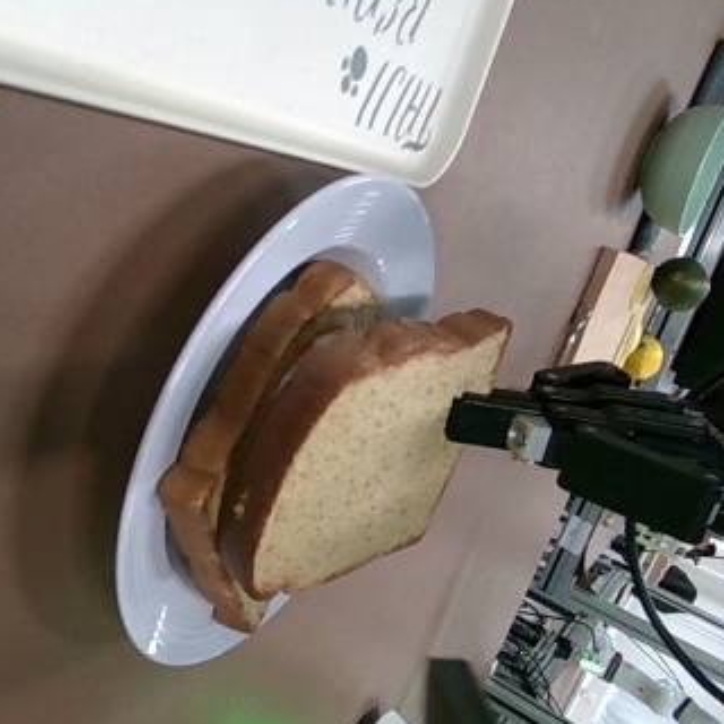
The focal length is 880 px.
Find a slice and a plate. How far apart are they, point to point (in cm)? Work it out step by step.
Slice: at (338, 485), depth ≈ 33.6 cm
Plate: at (367, 222), depth ≈ 35.1 cm
Gap in the image plane ≈ 10.4 cm
Depth gap = 35.1 - 33.6 = 1.5 cm
Distance = √(gap in the image plane² + depth gap²) = √(10.4² + 1.5²) = 10.5 cm
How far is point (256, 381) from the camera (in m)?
0.314
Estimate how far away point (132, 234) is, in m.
0.282
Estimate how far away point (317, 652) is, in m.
0.625
